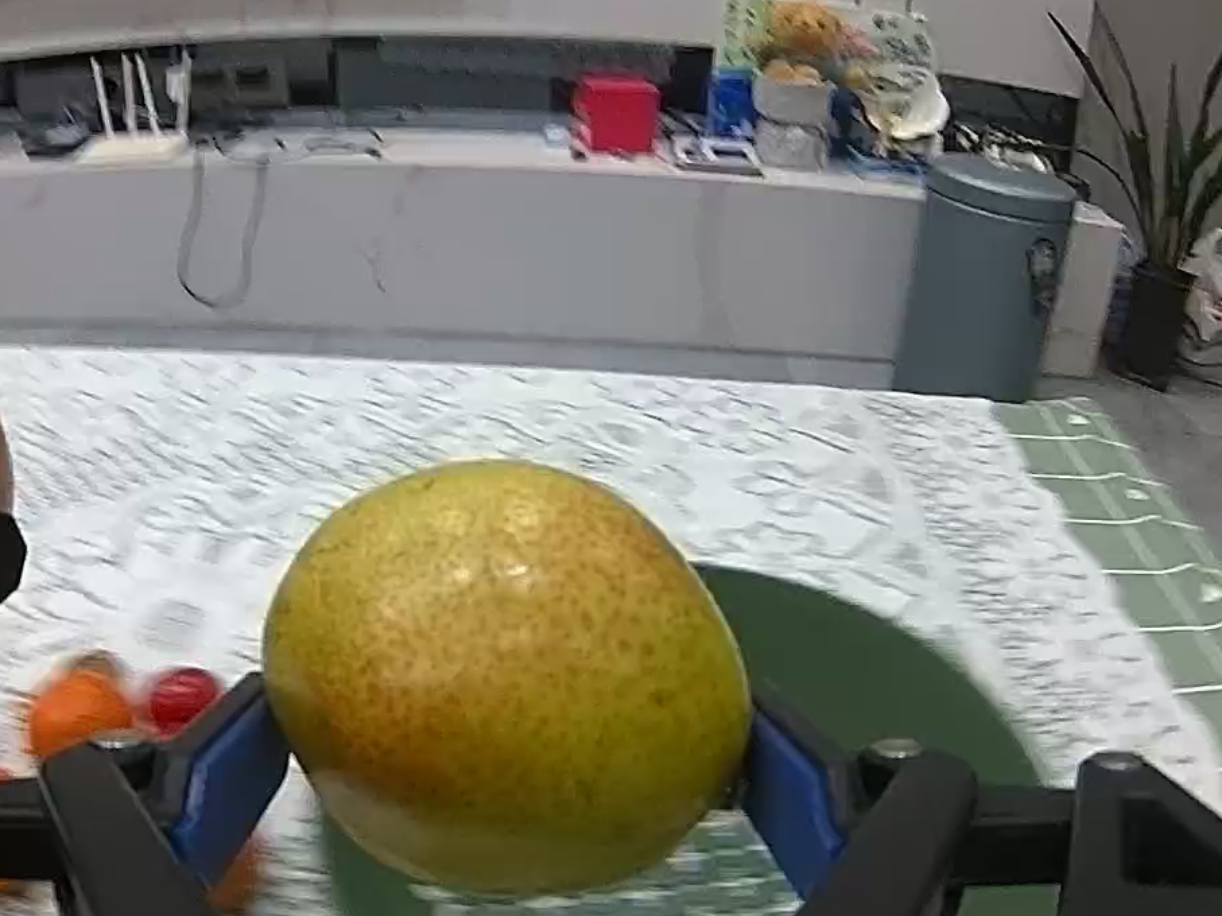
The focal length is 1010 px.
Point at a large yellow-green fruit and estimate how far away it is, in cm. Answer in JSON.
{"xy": [507, 682], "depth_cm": 10.6}
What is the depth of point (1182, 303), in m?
1.61
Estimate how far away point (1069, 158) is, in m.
1.73
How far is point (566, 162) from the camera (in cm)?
161.7
